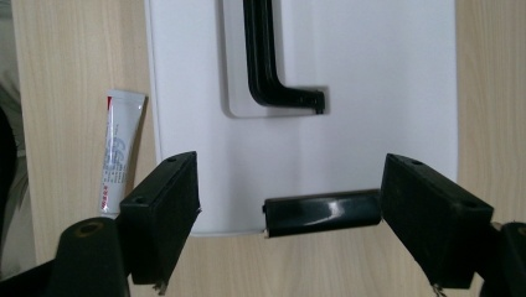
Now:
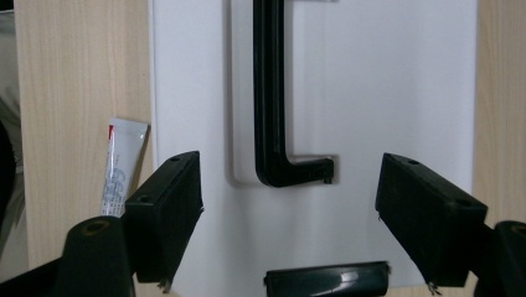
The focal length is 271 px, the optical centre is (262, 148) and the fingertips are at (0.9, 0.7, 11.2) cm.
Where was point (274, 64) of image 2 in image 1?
out of view
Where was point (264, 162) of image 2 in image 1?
[257, 85]
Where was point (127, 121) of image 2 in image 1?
[124, 93]
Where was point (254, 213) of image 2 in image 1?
[250, 143]
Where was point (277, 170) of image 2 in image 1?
[270, 90]
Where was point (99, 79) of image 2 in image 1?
[96, 53]
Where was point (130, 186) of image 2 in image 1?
[131, 155]
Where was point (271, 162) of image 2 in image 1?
[263, 85]
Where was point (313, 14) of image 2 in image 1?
out of view
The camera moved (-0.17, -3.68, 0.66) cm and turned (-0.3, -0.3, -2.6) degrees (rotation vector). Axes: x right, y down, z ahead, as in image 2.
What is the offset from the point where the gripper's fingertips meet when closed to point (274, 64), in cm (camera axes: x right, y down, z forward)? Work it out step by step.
In image 1: out of view, so can't triangulate
Depth ≈ 12.4 cm
Right of the camera = (x - centre x) × depth / focal length = (274 - 262) × 12.4 / 271 = 0.5 cm
Down from the camera = (y - centre y) × depth / focal length = (64 - 148) × 12.4 / 271 = -3.8 cm
From the fingertips = (right, down, depth) - fingertips = (0.5, -3.8, 12.4) - (0.9, 0.7, 11.2) = (-0.4, -4.5, 1.2) cm
Between the fingers? no
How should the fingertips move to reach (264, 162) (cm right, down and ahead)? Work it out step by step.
In image 1: (257, 85)
Lens distortion: small
Corrected for the turn = (257, 85) rotated by (0.3, 0.3, 2.6) degrees = (261, 83)
Disparity in y = 83 - 162 = -79 px
Pixels from centre = 83 - 148 = -65 px
Depth = (focal length × move down - pixels from centre × move ahead) / disparity = (271 × (-3.68) - (-65) × 0.66) / (-79) = (-997.28 - (-42.9)) / (-79) = -954.38 / (-79) = 12.1 cm
Right of the camera = (x - centre x) × depth / focal length = (264 - 262) × 12.1 / 271 = 0.1 cm
Down from the camera = (y - centre y) × depth / focal length = (162 - 148) × 12.1 / 271 = 0.6 cm
From the fingertips = (right, down, depth) - fingertips = (0.1, 0.6, 12.1) - (0.9, 0.7, 11.2) = (-0.8, -0.1, 0.9) cm
Between the fingers? maybe
